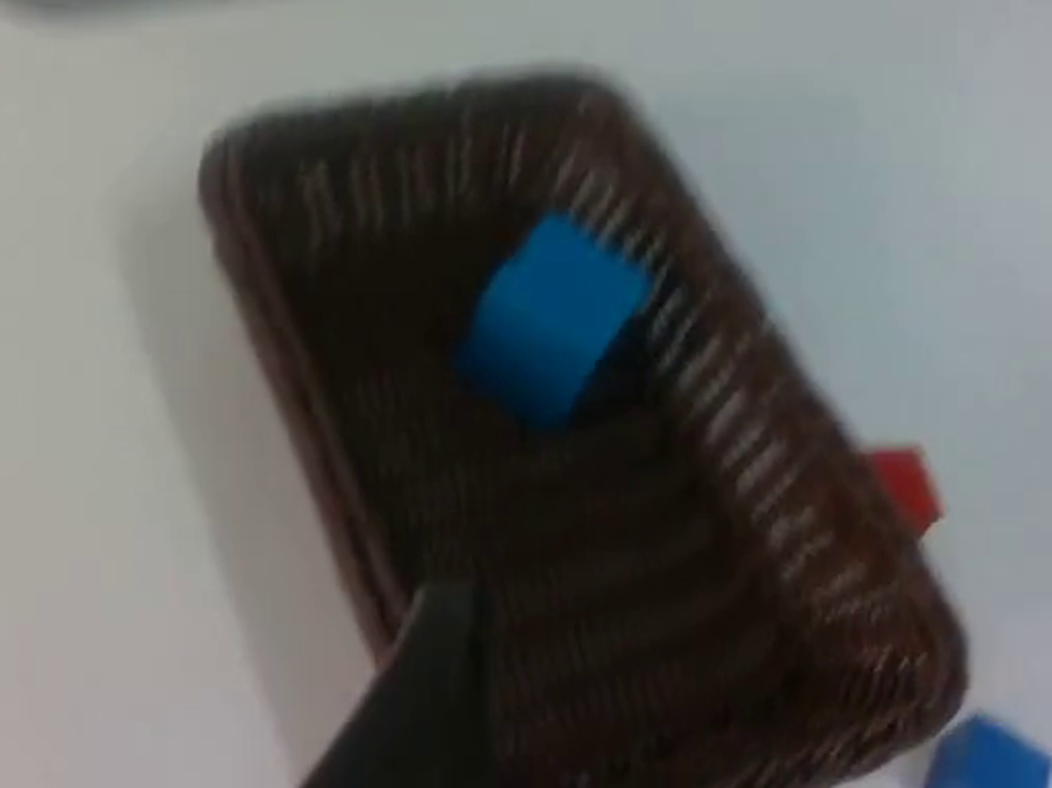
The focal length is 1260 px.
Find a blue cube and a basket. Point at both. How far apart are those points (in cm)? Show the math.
Blue cube: pixel (550, 317), depth ≈ 45.7 cm
Basket: pixel (301, 354), depth ≈ 42.3 cm
Difference in the image plane ≈ 8.7 cm
Depth difference = 45.7 − 42.3 = 3.4 cm
Distance = √(difference in the image plane² + depth difference²) = √(8.7² + 3.4²) = 9.3 cm
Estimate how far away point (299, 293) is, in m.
0.508
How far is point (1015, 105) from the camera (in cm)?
69.8
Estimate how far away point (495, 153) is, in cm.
53.1
